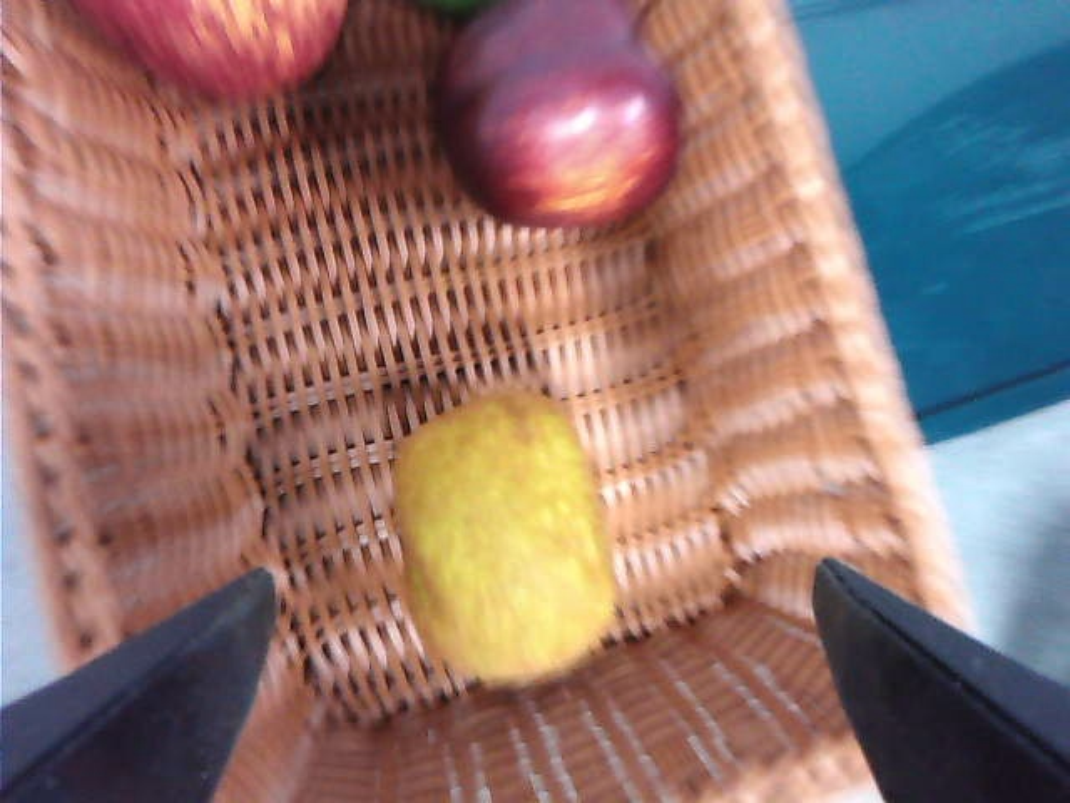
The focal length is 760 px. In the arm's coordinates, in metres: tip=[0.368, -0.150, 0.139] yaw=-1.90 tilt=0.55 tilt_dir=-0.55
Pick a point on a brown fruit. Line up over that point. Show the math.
Brown fruit: at (499, 532)
Where the gripper would land: (522, 573)
Offset right in the image ≈ -0.006 m
Offset up in the image ≈ 0.008 m
Image right, in the arm's axes = (cos(yaw), sin(yaw)) = (cos(-1.90), sin(-1.90)) = (-0.323, -0.946)
Image up, in the arm's axes = (-sin(yaw), cos(yaw)) = (0.946, -0.323)
Move = offset right * image right + offset up * image up = -0.006 * (-0.323, -0.946) + 0.008 * (0.946, -0.323) = (0.010, 0.003) m
New position = tip + move = (0.368, -0.150) + (0.010, 0.003) = (0.378, -0.147) m
Distance to move = sqrt(0.010^2 + 0.003^2) = 0.010 m
Lined up before moving (within 0.02 m)? 0.010 < 0.02, so yes
